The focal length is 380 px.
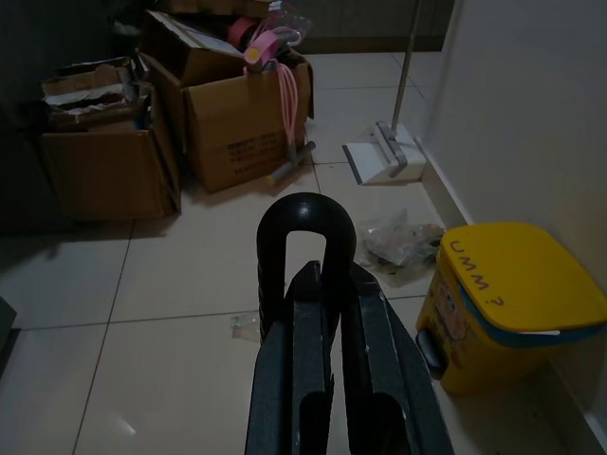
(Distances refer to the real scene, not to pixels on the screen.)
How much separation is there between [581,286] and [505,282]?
0.398 feet

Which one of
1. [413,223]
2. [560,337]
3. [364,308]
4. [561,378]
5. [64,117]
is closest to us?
[364,308]

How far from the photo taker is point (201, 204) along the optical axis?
1.14m

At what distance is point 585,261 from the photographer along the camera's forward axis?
2.112 feet

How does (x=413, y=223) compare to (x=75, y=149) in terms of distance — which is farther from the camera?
(x=413, y=223)

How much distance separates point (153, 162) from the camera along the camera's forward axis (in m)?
0.94

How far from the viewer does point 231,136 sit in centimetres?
106.1

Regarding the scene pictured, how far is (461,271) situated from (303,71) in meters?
0.71

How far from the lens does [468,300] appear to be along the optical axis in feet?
2.01

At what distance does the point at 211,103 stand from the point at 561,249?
2.736 ft

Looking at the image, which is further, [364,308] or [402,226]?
[402,226]

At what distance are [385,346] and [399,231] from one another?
0.90 m

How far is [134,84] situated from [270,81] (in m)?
0.34

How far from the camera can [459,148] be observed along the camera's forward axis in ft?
3.31

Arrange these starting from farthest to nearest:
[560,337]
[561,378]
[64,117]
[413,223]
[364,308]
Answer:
1. [413,223]
2. [64,117]
3. [561,378]
4. [560,337]
5. [364,308]

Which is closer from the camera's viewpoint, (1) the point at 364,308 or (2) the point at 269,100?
(1) the point at 364,308

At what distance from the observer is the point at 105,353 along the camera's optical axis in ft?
2.68

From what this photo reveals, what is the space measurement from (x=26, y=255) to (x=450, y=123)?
3.891 feet

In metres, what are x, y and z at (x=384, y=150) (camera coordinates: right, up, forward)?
(0.264, 0.245, 1.240)

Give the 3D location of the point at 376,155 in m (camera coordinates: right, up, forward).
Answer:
(0.244, 0.235, 1.283)

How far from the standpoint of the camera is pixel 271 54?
99.9 centimetres

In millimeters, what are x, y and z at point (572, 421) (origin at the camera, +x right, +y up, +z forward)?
(486, -355, 681)

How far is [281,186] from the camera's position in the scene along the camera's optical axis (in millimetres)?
1201
